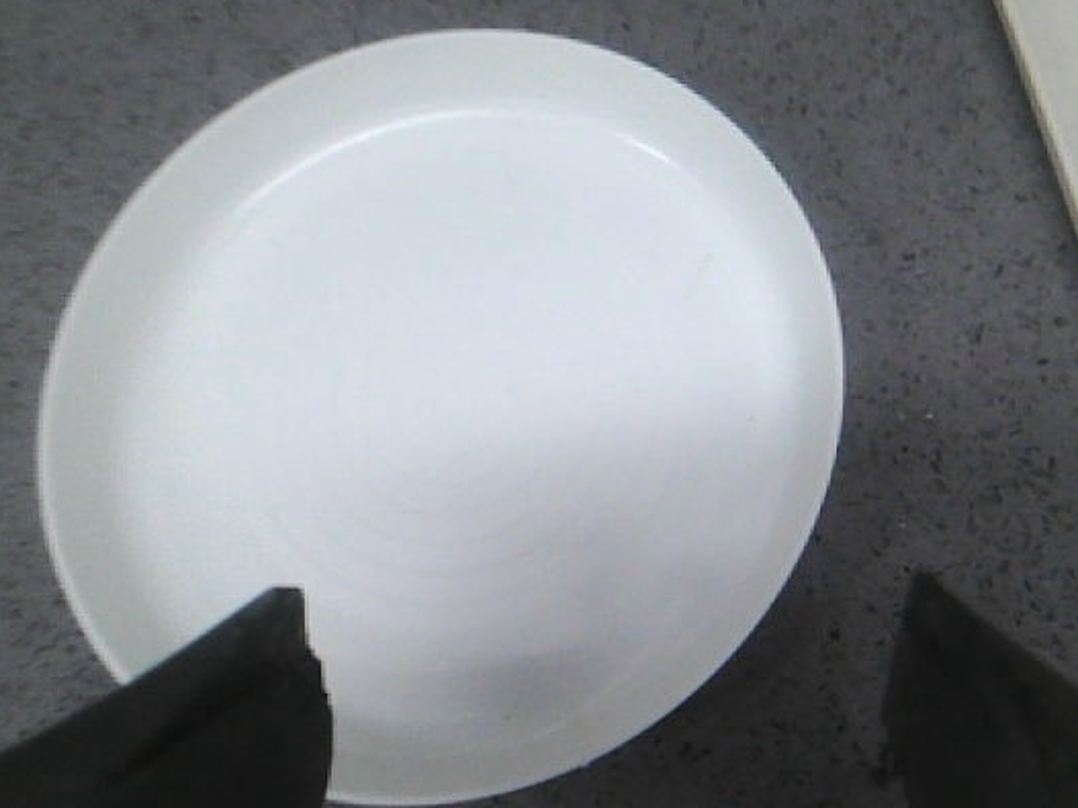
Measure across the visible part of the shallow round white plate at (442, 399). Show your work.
True span ≈ 17.8 cm
Edge pixels: (113, 223), (778, 593)
Span in pixels = √((778 − 113)² + (593 − 223)²) = 761 px
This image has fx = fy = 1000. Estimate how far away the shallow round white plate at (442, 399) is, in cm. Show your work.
Distance = focal length × true span ÷ span in pixels = 1000 × 17.8 ÷ 761 = 23.4 cm
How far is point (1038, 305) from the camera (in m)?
0.238
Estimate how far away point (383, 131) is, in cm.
26.1
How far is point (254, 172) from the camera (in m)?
0.255
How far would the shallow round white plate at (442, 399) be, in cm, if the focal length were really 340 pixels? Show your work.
Distance = focal length × true span ÷ span in pixels = 340 × 17.8 ÷ 761 = 8.0 cm
